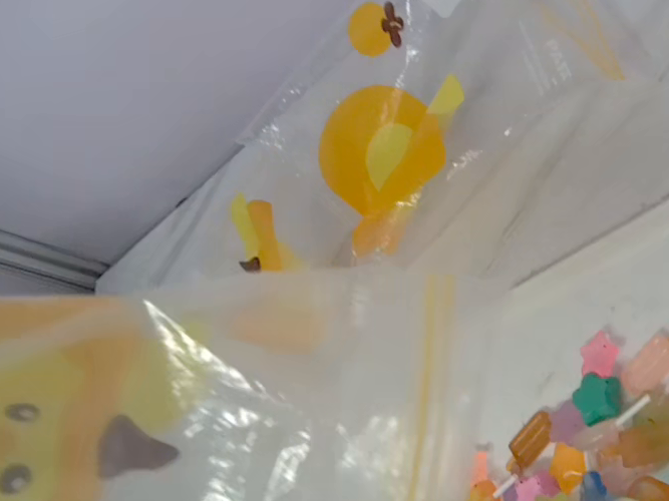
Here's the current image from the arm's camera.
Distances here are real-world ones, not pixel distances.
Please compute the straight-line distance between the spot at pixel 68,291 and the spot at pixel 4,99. 28.0 cm.
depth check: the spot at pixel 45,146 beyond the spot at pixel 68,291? No.
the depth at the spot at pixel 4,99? 69.9 cm.
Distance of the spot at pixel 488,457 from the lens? 33.9 cm.
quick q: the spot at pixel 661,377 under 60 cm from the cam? Yes.
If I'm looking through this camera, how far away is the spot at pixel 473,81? 37.2 cm.
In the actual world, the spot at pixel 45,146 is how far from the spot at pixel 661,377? 65.8 cm.
